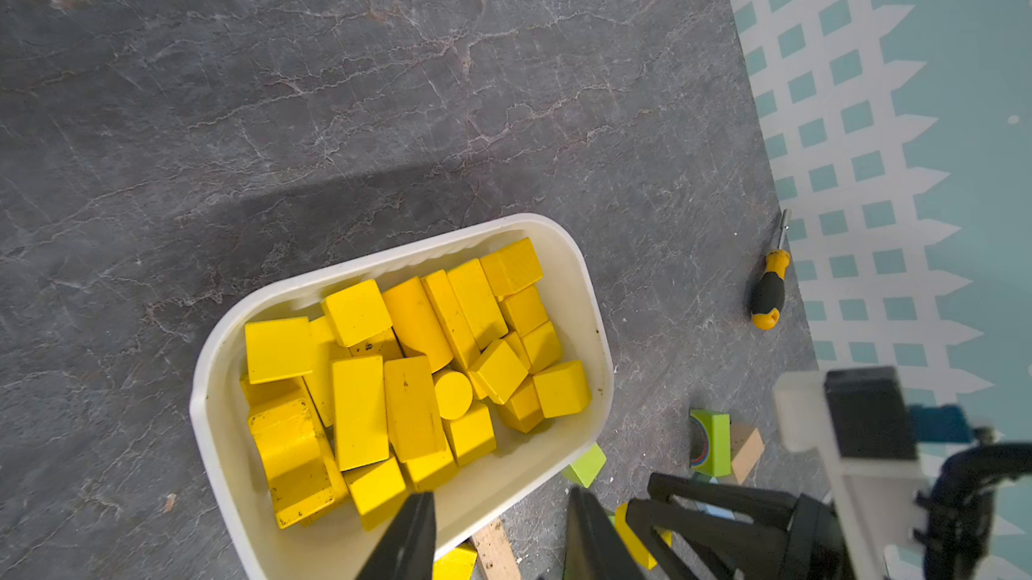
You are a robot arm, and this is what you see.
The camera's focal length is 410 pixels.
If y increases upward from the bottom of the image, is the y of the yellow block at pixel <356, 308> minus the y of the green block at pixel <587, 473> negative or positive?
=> Positive.
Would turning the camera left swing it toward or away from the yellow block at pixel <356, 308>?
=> Toward.
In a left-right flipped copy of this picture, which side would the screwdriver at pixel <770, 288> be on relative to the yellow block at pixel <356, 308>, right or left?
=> Left.
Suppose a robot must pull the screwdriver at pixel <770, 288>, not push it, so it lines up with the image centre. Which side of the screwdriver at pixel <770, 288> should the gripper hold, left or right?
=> Left.
